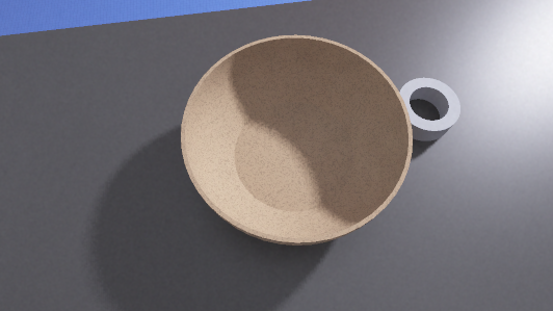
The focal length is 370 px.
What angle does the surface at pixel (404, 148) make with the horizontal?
83 deg

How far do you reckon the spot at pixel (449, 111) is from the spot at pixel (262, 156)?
6.2 inches

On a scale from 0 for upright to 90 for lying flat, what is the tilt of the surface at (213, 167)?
46 deg

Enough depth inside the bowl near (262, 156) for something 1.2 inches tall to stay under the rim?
yep

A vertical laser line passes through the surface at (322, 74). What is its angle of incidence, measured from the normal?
53 deg

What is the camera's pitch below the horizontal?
67 deg

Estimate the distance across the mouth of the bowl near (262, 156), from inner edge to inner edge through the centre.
6.1 inches

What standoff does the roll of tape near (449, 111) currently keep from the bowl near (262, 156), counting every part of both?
0.8 inches

